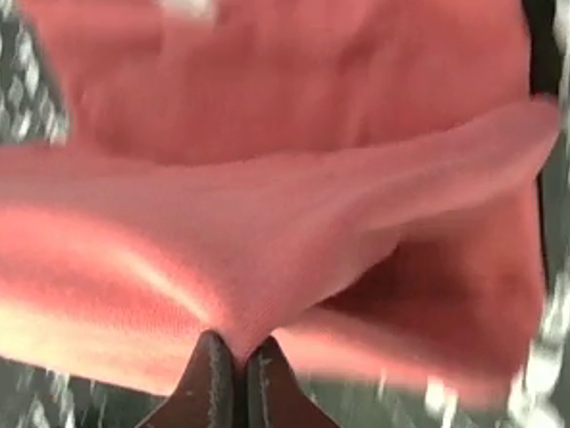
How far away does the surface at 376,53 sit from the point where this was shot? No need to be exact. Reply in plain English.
32 centimetres.
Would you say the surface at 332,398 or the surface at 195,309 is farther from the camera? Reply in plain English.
It's the surface at 332,398.
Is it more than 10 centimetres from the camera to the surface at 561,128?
yes
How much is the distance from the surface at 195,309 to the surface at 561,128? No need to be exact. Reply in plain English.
I'd say 20 centimetres.
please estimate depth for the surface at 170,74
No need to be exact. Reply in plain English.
It's 37 centimetres away.
